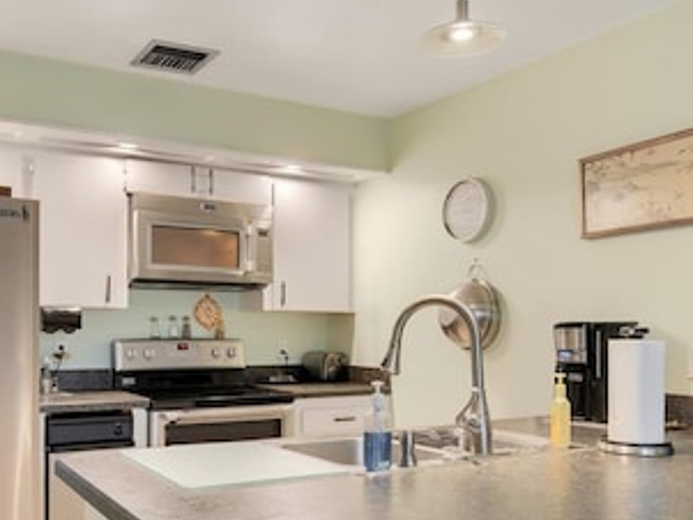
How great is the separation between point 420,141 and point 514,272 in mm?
980

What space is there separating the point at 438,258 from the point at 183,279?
1.29 meters

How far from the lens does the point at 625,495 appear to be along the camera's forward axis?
4.83 feet

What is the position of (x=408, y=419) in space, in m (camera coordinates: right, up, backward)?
(0.32, -0.88, -3.86)

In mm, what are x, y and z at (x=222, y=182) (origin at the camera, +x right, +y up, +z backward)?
(-665, 395, -3742)

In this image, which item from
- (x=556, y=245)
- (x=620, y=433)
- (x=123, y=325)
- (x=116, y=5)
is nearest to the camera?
(x=620, y=433)

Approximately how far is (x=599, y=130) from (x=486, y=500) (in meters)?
1.96

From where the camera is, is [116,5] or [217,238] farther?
[217,238]

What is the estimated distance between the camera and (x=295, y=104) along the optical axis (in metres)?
3.84

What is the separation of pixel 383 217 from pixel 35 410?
2161 mm

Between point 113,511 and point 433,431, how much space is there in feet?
4.24

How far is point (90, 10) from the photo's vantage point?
105 inches

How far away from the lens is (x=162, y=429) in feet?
10.2

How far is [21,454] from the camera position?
8.68 feet

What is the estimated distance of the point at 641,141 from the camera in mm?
2790

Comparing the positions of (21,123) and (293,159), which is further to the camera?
(293,159)

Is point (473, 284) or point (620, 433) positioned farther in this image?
point (473, 284)

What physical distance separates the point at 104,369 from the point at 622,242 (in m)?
2.48

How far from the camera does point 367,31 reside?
2949mm

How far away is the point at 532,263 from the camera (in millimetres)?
3196

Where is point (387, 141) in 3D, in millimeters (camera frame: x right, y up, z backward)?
(210, 646, -4106)

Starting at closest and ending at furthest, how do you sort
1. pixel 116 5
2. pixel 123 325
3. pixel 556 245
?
pixel 116 5, pixel 556 245, pixel 123 325

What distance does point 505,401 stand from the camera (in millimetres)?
3231
